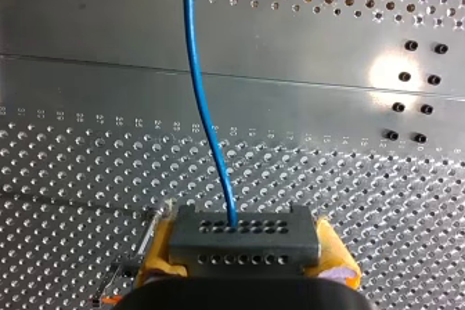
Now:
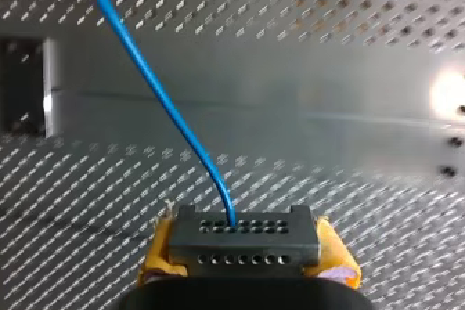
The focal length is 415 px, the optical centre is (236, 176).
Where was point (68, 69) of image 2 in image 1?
[11, 32]
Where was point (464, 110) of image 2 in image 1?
[405, 76]
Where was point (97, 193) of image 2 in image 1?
[47, 161]
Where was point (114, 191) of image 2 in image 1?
[65, 159]
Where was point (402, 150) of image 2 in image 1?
[349, 115]
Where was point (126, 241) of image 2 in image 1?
[80, 211]
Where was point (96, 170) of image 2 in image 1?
[45, 138]
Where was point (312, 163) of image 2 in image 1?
[266, 129]
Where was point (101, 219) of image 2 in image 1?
[53, 188]
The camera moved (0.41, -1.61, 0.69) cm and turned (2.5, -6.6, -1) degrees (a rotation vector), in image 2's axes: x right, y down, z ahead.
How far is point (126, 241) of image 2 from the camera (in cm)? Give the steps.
Match in image 1: (80, 211)
Lens distortion: small
With the camera's turn undone = (80, 211) rotated by (-2.5, 6.6, 1) degrees = (131, 226)
Disparity in y = 226 - 241 = -15 px
Pixels from centre = 226 - 176 = 50 px
Depth = (focal length · move down - pixels from centre · move ahead) / disparity = (415 · (-1.61) - 50 · 0.69) / (-15) = (-668.15 - 34.5) / (-15) = -702.65 / (-15) = 46.8 cm
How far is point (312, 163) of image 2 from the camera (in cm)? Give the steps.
Match in image 1: (266, 129)
Lens distortion: small
With the camera's turn undone = (266, 129) rotated by (-2.5, 6.6, 1) degrees = (315, 148)
Disparity in y = 148 - 163 = -15 px
Pixels from centre = 148 - 176 = -28 px
Depth = (focal length · move down - pixels from centre · move ahead) / disparity = (415 · (-1.61) - (-28) · 0.69) / (-15) = (-668.15 - (-19.32)) / (-15) = -648.83 / (-15) = 43.3 cm
